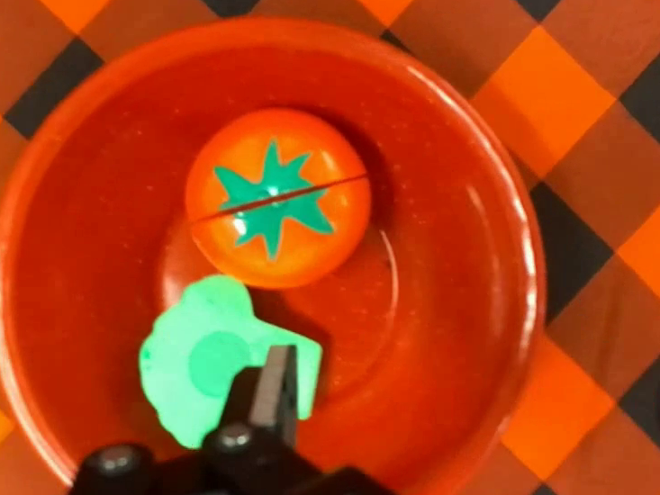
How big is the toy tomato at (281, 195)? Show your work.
Real size ≈ 5.7 cm
Edge pixels: (213, 264), (341, 135)
Size in pixels = √((341 − 213)² + (264 − 135)²) = 182 px
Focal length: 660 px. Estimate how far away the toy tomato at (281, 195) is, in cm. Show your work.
Distance = focal length × real size / size in pixels = 660 × 5.7 / 182 = 20.7 cm
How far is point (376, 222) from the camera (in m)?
0.24
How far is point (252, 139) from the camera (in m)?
0.20
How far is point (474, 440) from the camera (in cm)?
19.9
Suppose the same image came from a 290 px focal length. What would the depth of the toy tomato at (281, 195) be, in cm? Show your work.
Distance = focal length × real size / size in pixels = 290 × 5.7 / 182 = 9.1 cm
